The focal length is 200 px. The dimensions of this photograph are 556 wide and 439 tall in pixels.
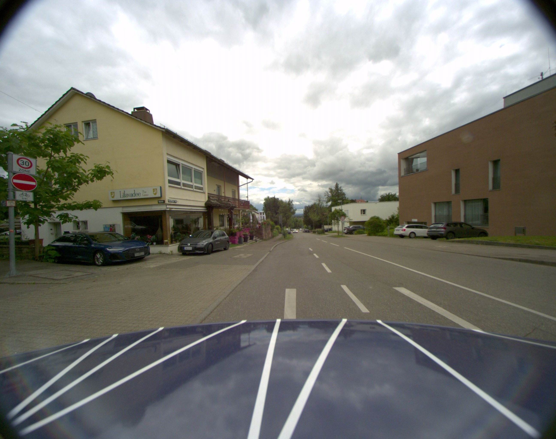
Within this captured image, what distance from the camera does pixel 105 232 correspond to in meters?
11.7

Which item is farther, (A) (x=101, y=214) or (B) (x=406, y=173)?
(B) (x=406, y=173)

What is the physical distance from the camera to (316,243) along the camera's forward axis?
18.9m

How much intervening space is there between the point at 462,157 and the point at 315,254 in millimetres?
19714

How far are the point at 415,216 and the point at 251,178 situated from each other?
21.4 meters

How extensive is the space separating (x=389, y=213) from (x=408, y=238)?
32.6m

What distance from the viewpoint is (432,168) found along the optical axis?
2242 centimetres

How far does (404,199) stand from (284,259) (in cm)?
2427

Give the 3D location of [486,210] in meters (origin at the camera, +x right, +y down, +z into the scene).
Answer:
(20.84, -1.14, 19.59)

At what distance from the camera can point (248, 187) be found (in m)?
25.3

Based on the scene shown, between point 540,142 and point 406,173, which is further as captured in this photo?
point 406,173

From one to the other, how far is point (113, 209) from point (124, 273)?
6.75 metres

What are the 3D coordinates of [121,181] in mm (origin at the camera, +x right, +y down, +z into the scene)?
(-9331, -2404, 11578)

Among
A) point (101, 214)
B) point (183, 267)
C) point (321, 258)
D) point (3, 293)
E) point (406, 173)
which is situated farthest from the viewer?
point (406, 173)

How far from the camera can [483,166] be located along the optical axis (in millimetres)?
17561

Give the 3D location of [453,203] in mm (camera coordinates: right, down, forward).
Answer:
(18098, -1835, 20226)

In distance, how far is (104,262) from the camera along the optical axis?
7977mm

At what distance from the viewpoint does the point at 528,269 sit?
6721 millimetres

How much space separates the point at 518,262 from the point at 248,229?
2097 centimetres

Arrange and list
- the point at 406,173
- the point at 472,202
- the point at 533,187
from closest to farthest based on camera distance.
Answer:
the point at 533,187, the point at 472,202, the point at 406,173

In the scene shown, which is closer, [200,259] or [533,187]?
[200,259]

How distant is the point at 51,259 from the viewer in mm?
8499

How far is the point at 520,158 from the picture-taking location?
49.8 feet
